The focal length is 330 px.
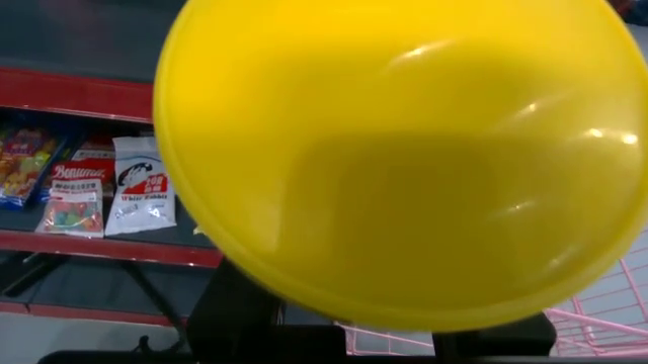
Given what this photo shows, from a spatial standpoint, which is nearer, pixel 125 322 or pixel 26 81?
pixel 26 81

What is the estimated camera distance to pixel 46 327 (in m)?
0.99

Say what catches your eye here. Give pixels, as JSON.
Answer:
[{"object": "held can", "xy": [406, 152]}]

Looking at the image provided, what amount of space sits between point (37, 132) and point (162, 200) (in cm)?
35.1

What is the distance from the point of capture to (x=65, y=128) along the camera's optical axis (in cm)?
76.7

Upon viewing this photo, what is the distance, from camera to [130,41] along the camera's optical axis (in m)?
0.37

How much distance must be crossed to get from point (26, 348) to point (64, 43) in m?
1.05

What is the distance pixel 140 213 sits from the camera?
67.9 cm

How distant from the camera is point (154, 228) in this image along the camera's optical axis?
68.0 centimetres

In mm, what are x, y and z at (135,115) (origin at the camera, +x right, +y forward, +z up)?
(-195, 345, 70)

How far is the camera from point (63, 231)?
0.66 meters

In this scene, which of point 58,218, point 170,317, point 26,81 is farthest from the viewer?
point 170,317

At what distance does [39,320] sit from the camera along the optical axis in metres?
1.00

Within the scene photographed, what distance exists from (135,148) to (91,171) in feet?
0.32

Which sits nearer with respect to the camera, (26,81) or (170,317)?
(26,81)

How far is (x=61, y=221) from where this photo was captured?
664mm

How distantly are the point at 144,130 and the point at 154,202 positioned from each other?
199mm

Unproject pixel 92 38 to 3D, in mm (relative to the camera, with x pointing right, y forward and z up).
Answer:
(-256, 368, 161)
